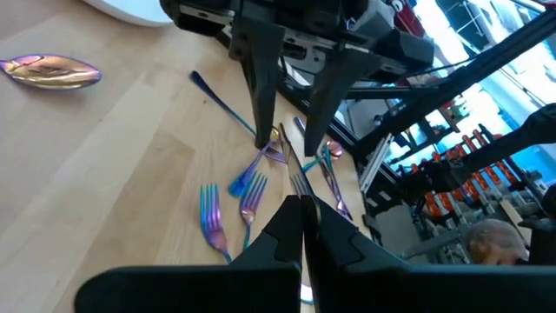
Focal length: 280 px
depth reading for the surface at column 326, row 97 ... 19.4 centimeters.
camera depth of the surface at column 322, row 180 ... 51.9 centimeters.
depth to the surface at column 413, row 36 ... 19.5 centimeters.
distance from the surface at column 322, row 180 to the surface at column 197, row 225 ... 29.0 centimeters.
